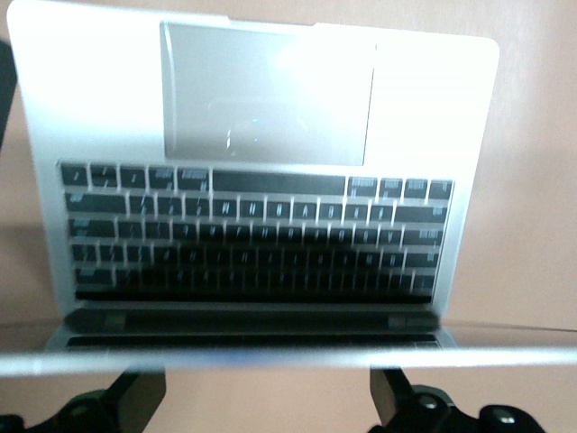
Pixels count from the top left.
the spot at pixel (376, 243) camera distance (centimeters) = 26.3
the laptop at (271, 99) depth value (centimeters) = 22.7
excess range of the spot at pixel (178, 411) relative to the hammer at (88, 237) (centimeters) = Not in the image
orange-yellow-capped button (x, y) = Not visible
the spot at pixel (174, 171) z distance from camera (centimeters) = 23.5
